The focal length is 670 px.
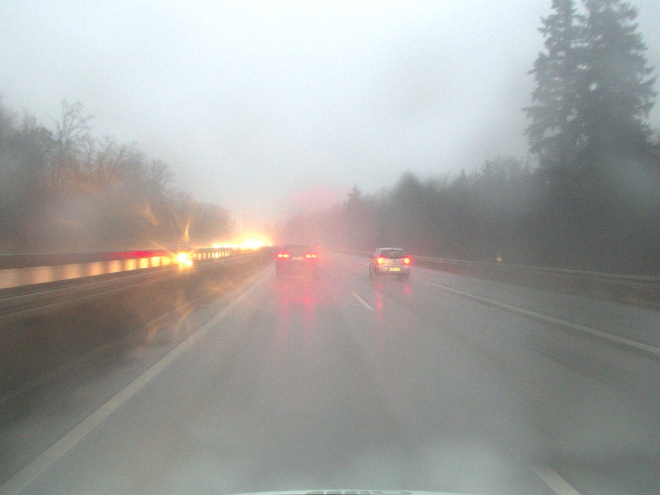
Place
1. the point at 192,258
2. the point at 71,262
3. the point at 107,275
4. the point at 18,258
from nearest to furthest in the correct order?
the point at 18,258 < the point at 71,262 < the point at 107,275 < the point at 192,258

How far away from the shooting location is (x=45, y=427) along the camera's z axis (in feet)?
18.4

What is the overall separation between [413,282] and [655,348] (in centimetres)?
1896

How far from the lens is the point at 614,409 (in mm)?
6541

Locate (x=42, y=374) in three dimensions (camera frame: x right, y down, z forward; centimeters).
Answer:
(-314, 132, 725)

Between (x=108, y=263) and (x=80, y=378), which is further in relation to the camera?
(x=108, y=263)

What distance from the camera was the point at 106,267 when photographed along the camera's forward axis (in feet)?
44.9

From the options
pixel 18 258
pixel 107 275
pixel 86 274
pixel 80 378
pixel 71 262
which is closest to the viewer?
pixel 80 378

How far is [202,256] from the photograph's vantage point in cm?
2672

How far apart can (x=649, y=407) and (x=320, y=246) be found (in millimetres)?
21300

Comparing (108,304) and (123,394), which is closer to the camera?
(123,394)

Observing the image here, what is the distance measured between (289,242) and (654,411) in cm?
2165

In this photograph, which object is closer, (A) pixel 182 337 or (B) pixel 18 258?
(B) pixel 18 258

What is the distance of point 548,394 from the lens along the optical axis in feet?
23.1

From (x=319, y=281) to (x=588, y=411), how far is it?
2128 centimetres

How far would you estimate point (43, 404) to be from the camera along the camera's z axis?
669 centimetres

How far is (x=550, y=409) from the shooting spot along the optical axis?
655 centimetres

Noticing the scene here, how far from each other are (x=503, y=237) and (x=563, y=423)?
1126 inches

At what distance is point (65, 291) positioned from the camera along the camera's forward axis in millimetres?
11007

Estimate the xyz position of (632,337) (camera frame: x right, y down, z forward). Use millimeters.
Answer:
(5251, 1484, 11631)

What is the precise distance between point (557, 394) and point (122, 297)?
7809 millimetres

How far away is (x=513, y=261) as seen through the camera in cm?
3354

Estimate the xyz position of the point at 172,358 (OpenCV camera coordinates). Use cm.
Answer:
(-216, 145, 912)
